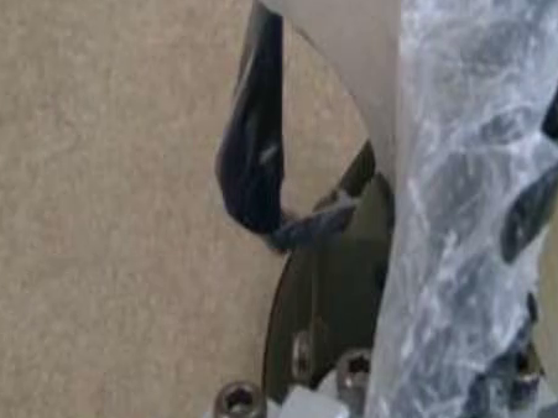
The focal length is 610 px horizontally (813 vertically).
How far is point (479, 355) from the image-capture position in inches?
3.32

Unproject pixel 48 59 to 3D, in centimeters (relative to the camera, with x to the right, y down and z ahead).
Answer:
(-14.8, -7.3, 41.0)

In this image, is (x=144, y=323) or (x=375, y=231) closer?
(x=375, y=231)

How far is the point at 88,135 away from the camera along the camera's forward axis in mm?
403

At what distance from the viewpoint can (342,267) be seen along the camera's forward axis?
13.6cm

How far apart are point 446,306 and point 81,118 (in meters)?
0.358

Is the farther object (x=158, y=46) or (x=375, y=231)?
(x=158, y=46)

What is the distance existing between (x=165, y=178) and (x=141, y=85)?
0.168 feet

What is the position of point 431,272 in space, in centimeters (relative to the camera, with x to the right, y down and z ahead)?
(2.2, 0.7, 8.4)

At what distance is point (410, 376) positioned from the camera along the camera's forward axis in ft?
0.279

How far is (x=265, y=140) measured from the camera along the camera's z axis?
0.155 meters

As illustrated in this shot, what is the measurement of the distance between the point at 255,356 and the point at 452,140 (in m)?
0.326

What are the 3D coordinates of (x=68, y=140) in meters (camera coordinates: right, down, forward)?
(-0.132, -0.032, 0.399)

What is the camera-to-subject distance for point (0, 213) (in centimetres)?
38.0

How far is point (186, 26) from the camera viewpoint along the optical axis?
438 millimetres

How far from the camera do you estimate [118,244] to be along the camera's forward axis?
39.4 centimetres

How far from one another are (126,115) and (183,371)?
13.3 cm

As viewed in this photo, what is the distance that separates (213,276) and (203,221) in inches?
1.14

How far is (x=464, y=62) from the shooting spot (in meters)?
0.081

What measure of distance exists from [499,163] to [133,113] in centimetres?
35.8
